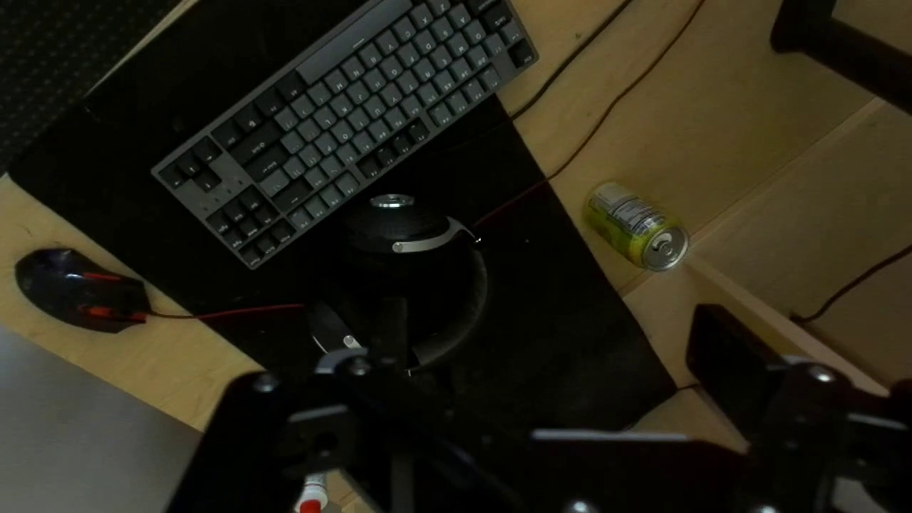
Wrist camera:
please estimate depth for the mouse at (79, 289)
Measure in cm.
50.2 cm
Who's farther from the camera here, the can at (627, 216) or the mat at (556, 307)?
The mat
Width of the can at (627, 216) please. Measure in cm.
6.1 cm
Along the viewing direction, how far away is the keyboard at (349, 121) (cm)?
48.7 cm
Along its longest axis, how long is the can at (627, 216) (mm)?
127 mm
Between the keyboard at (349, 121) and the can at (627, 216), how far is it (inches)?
11.9 in
